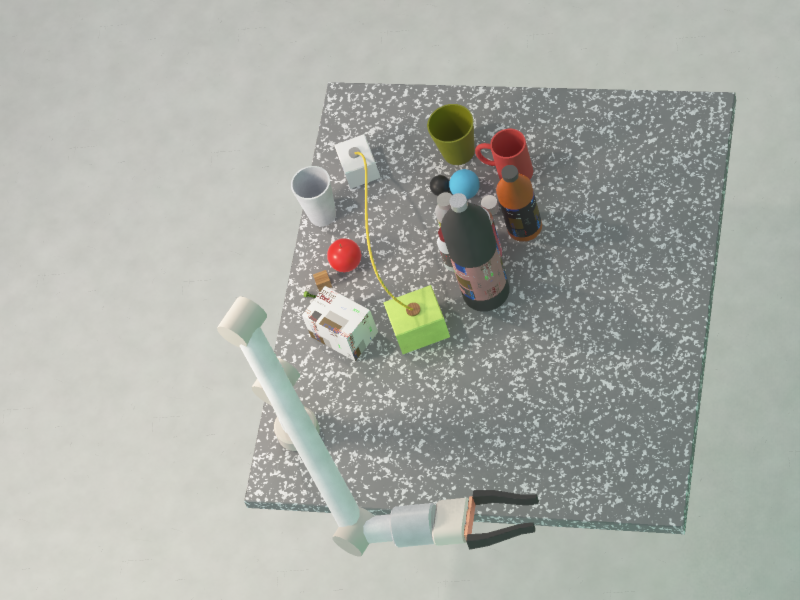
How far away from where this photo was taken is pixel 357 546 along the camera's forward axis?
16.477 ft

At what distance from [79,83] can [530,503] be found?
230.7 cm

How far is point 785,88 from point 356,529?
1969 mm

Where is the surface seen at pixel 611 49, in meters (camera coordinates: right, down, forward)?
(0.482, -0.571, 6.670)

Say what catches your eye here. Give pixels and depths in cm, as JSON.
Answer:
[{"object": "ball", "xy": [439, 185], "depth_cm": 547.5}, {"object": "block", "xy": [322, 280], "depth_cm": 543.0}]

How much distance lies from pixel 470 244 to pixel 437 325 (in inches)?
8.10

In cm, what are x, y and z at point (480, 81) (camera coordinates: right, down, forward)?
(18.4, -49.9, 669.2)

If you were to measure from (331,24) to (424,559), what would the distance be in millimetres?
1422

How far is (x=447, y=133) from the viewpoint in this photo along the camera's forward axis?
5.544 m

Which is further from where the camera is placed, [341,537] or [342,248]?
[342,248]

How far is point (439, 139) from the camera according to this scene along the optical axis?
5530 millimetres

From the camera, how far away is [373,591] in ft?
19.949

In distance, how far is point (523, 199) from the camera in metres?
5.309

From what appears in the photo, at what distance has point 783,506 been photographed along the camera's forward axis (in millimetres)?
6007

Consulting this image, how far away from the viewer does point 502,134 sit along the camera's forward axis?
544.3 cm

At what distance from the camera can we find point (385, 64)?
676.6 cm

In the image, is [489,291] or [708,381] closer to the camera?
[489,291]

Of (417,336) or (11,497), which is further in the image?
(11,497)
